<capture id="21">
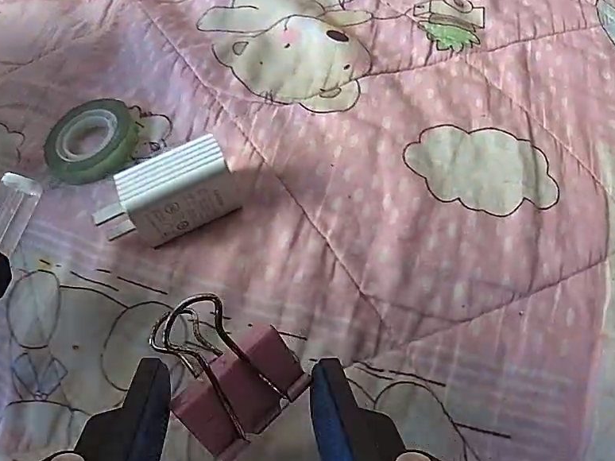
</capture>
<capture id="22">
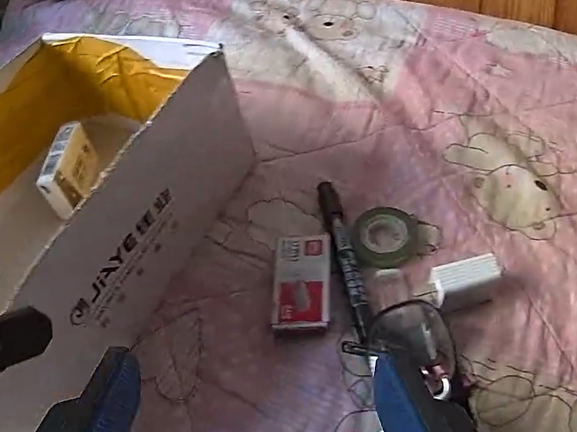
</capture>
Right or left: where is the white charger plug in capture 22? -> right
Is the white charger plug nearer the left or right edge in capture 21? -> left
